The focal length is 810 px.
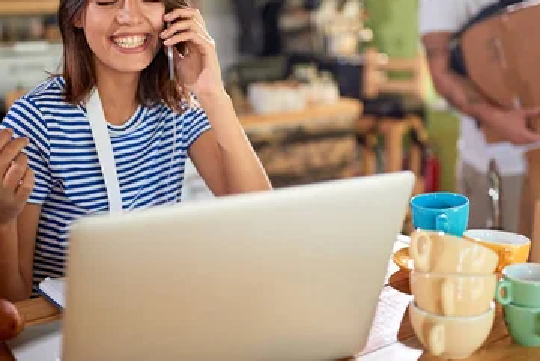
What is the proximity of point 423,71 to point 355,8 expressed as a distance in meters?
0.59

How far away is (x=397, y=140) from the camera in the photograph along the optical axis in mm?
4718

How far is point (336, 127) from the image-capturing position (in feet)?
13.9

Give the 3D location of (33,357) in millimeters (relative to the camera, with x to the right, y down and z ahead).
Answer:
(-301, 225, 1044)

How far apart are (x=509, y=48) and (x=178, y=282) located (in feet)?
5.67

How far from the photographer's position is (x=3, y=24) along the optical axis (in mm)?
4424

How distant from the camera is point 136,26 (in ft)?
4.91

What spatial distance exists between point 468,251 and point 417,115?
397 centimetres

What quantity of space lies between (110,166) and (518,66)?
1268 millimetres

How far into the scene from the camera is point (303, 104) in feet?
13.5

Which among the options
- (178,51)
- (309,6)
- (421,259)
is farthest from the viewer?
(309,6)

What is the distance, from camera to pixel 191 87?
64.2 inches

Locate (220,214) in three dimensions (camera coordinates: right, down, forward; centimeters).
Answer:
(-5, 3, 82)

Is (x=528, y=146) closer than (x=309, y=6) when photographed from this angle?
Yes

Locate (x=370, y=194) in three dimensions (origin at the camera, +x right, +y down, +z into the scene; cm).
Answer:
(11, 2, 91)

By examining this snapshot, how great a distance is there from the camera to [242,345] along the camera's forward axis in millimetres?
941

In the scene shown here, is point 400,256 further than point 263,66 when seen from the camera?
No

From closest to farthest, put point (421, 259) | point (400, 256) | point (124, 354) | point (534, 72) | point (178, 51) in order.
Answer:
point (124, 354), point (421, 259), point (400, 256), point (178, 51), point (534, 72)

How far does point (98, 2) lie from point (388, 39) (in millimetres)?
4116

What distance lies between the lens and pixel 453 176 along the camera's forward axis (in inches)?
195

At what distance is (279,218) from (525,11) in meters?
1.55

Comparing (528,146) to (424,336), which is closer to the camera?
(424,336)

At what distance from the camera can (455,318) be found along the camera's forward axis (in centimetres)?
101
